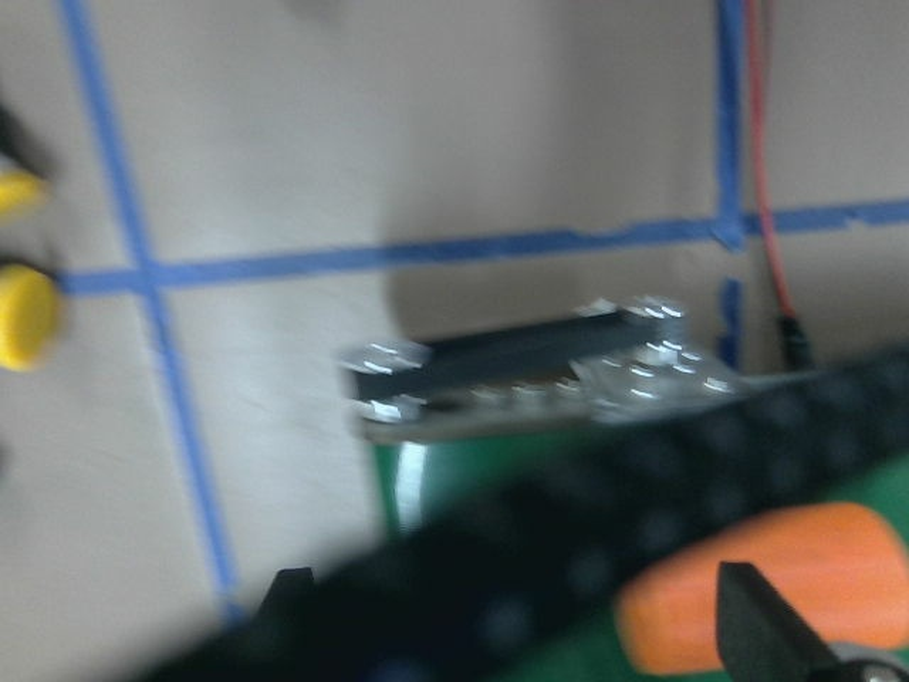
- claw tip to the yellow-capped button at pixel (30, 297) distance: 0.21 meters
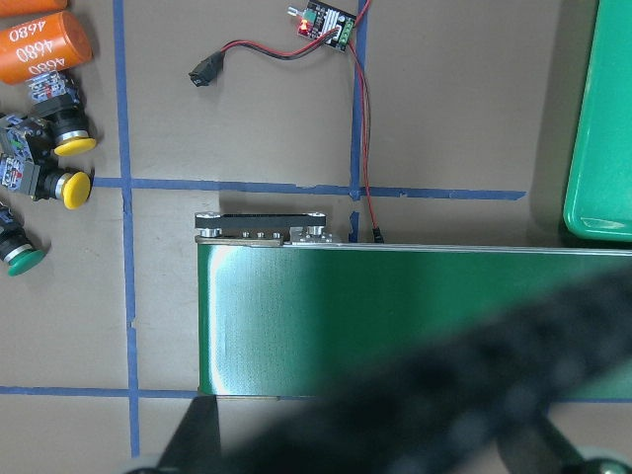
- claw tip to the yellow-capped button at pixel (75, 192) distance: 0.40 meters
